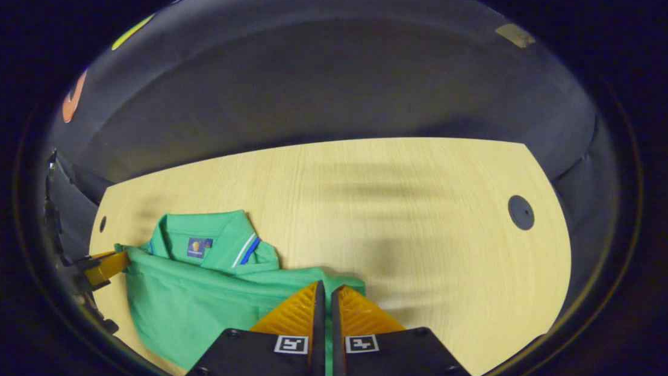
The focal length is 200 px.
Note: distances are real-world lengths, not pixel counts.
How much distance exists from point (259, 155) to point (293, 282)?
19.9cm

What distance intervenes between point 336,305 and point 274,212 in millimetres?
131

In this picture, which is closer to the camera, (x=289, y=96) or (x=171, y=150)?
(x=289, y=96)

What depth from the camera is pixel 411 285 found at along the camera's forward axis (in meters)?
0.138

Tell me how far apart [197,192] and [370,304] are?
267 millimetres

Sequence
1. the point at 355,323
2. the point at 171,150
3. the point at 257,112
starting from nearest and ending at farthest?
1. the point at 355,323
2. the point at 257,112
3. the point at 171,150

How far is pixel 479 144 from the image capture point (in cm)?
24.0

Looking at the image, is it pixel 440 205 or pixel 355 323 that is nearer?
pixel 355 323

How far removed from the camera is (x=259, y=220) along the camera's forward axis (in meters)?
0.194

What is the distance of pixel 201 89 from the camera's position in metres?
0.165

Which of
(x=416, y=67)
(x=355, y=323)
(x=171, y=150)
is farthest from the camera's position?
(x=171, y=150)

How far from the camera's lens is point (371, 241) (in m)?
0.169

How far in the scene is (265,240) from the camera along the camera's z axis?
18.0 centimetres

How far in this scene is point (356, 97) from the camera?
0.205m

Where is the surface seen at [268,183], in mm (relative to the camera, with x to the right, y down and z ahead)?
(-79, -7, 225)

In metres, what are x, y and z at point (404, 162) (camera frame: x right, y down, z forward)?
(0.086, -0.035, 0.226)

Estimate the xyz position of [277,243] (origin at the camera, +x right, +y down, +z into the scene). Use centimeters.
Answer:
(-5.5, 6.1, 17.6)

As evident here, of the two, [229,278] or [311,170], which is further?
[311,170]

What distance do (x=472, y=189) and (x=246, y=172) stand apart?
29.0cm

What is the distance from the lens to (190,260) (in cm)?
16.6

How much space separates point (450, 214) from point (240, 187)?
250mm

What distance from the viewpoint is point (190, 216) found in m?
0.197

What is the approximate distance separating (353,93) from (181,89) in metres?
0.216
